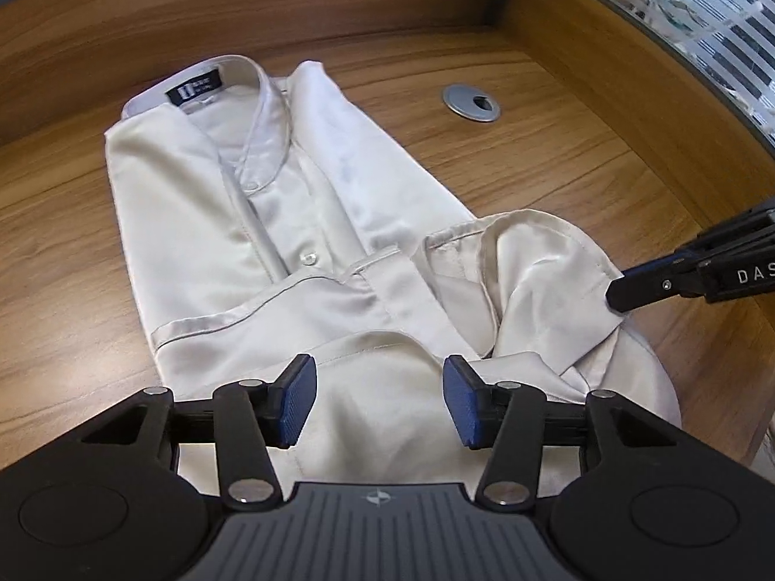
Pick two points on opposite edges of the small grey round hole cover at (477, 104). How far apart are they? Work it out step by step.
True span ≈ 6.3 cm
Opposite edges: (443, 90), (500, 115)
Apparent span = √((500 - 443)² + (115 - 90)²) = 62 px
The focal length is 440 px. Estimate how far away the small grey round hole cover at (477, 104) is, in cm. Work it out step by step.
Depth = focal length × true span / apparent span = 440 × 6.3 / 62 = 44.7 cm
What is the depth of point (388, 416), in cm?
18.3
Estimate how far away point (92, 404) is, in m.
0.199
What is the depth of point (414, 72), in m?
0.436
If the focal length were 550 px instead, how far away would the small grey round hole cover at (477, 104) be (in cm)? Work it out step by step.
Depth = focal length × true span / apparent span = 550 × 6.3 / 62 = 55.9 cm
